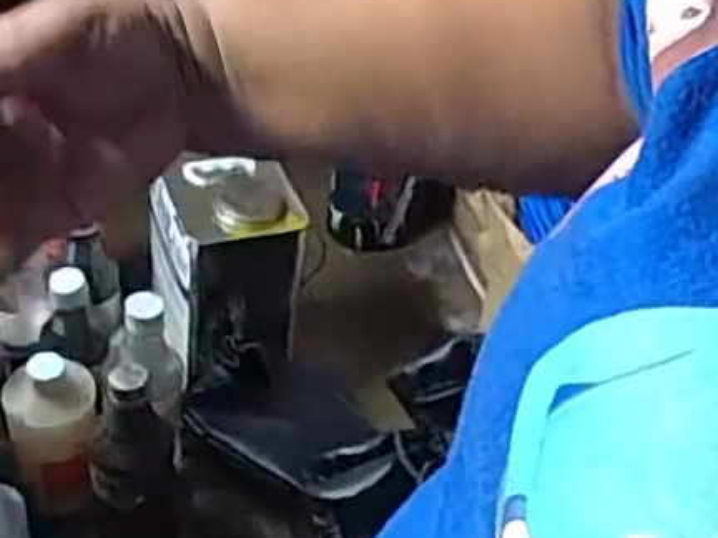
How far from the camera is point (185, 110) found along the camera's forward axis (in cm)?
38.9

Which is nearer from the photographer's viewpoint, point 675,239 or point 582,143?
point 675,239

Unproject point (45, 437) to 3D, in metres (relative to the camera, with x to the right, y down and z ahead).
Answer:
(-0.245, 0.132, 0.805)

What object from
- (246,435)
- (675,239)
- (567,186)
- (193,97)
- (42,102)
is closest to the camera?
(675,239)

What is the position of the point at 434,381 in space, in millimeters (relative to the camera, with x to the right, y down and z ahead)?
(42, 64, 609)

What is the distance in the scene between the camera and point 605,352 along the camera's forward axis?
0.176 metres

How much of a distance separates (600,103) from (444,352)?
0.749ft

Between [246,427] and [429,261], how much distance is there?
357 mm

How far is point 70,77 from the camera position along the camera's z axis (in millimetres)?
353

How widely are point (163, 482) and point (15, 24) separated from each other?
25.67 inches

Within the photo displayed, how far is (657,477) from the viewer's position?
0.520 feet

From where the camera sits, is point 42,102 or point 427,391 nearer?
point 42,102

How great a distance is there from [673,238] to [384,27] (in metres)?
0.231

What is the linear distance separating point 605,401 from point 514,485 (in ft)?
0.070

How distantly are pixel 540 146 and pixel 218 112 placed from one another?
12.5 cm

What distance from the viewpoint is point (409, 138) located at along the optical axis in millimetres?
412

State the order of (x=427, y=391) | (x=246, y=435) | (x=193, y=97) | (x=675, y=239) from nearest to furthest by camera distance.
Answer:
(x=675, y=239)
(x=193, y=97)
(x=427, y=391)
(x=246, y=435)

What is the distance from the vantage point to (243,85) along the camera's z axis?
395mm

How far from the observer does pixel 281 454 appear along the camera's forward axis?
847mm

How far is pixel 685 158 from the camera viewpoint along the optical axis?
7.62 inches

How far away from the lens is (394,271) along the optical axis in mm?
1148

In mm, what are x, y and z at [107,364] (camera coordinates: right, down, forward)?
(-212, 81, 872)

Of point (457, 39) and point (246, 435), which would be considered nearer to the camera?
point (457, 39)
